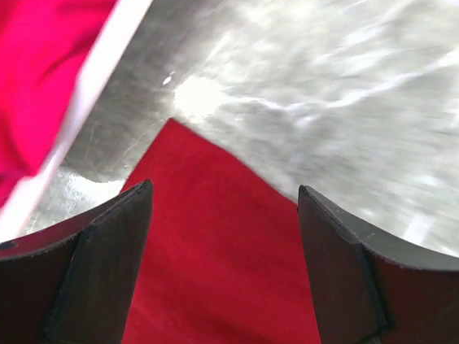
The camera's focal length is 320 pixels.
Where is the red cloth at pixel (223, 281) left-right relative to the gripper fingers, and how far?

0.007 m to the left.

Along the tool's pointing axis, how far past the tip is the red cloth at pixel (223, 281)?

Roughly 0.011 m.

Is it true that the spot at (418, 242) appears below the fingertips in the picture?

Yes.

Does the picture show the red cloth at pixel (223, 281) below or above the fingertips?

Below.

